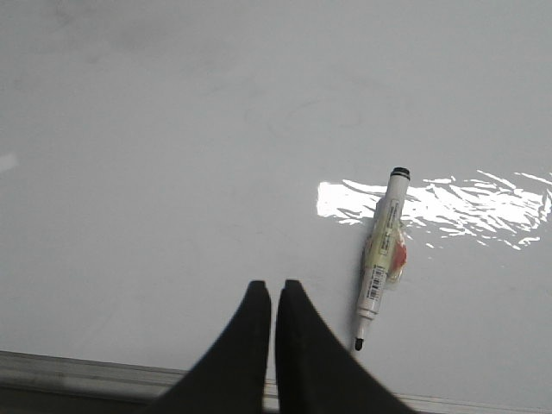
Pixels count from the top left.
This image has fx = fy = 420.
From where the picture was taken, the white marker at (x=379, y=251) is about 30.7 centimetres away.
